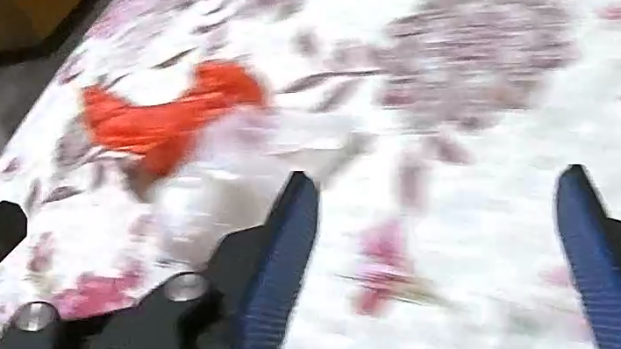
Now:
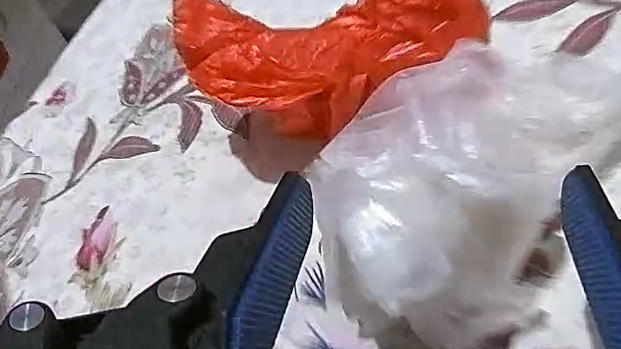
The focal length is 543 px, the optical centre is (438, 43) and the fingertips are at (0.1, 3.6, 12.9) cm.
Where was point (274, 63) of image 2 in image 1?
[138, 125]
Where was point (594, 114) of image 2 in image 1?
[319, 143]
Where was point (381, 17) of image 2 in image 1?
[202, 94]
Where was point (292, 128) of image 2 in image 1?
[153, 166]
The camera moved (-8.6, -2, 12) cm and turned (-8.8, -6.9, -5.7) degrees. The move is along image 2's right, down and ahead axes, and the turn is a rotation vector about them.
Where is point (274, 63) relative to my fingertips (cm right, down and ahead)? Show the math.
Match in image 1: (138, 125)
Lens distortion: too large to triangulate
Depth by eye ≈ 19.2 cm
Right of the camera ≈ -6.0 cm
Down from the camera ≈ 0.7 cm
From the fingertips = (right, down, depth) − fingertips = (-6.0, 0.7, 19.2) − (0.1, 3.6, 12.9) = (-6.1, -2.9, 6.3) cm
Between the fingers? no
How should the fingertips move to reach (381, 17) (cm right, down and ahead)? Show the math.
Match in image 1: (202, 94)
Lens distortion: too large to triangulate
Depth by eye ≈ 20.6 cm
Right of the camera = (x − centre x) × depth / focal length = (381 − 438) × 20.6 / 543 = -2.2 cm
Down from the camera = (y − centre y) × depth / focal length = (17 − 43) × 20.6 / 543 = -1.0 cm
From the fingertips = (right, down, depth) − fingertips = (-2.2, -1.0, 20.6) − (0.1, 3.6, 12.9) = (-2.3, -4.6, 7.7) cm
Between the fingers? no
